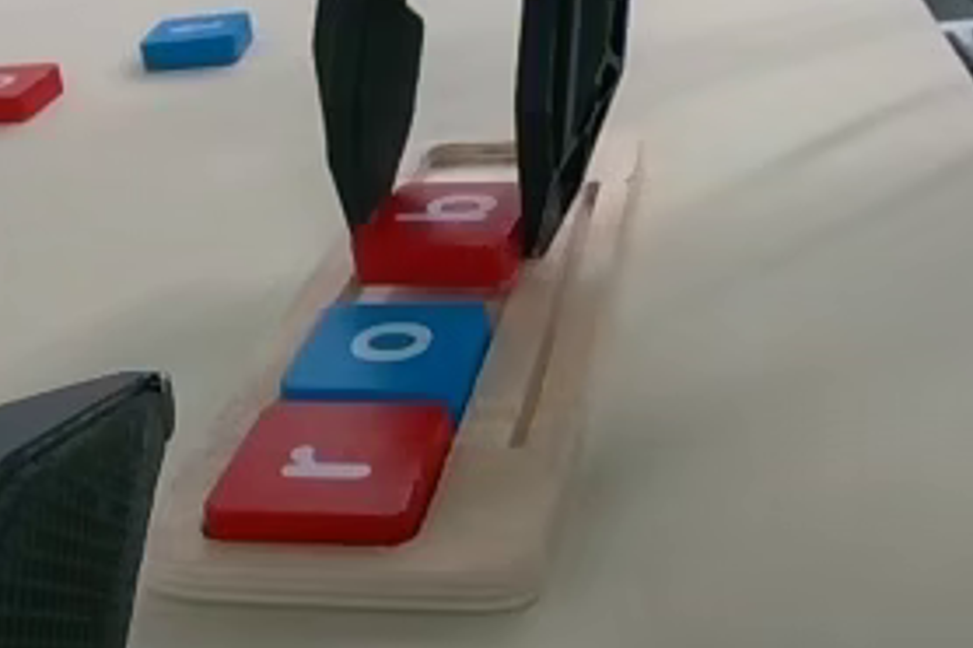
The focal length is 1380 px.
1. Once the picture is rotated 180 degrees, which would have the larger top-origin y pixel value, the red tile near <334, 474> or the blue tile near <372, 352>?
the blue tile
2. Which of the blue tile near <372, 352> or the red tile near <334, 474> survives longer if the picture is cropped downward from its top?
the red tile
